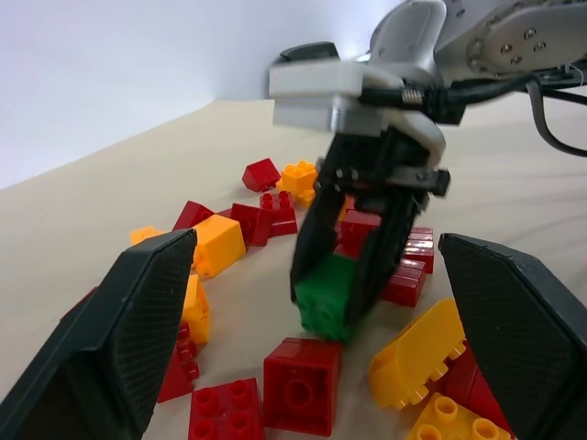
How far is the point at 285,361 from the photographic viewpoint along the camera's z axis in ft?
0.552

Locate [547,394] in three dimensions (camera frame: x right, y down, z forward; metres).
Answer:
(0.044, 0.030, 0.062)

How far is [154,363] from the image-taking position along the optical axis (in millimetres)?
73

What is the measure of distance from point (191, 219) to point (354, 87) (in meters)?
0.214

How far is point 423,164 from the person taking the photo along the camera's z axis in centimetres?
20.1

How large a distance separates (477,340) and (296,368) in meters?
0.103

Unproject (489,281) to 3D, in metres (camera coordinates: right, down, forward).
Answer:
(0.043, 0.013, 0.079)

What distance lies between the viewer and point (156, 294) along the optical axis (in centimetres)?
7.3

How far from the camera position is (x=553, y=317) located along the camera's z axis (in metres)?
0.061

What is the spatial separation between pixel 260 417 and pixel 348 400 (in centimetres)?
4.5

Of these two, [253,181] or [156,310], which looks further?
[253,181]

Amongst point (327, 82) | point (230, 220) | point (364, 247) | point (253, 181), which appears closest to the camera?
point (327, 82)

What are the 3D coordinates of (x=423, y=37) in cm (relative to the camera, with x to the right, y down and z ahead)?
(7.3, -10.4, 20.0)

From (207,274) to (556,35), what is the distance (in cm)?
26.8

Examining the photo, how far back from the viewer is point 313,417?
16.6cm

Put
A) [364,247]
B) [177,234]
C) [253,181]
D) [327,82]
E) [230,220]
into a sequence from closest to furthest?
[177,234] < [327,82] < [364,247] < [230,220] < [253,181]

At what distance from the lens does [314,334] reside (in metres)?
0.215

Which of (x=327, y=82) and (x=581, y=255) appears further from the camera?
(x=581, y=255)

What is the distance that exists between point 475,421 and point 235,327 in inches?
5.57

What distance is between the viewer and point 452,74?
0.210 m

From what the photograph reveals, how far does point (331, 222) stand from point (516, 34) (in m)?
0.144

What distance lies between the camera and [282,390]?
168mm
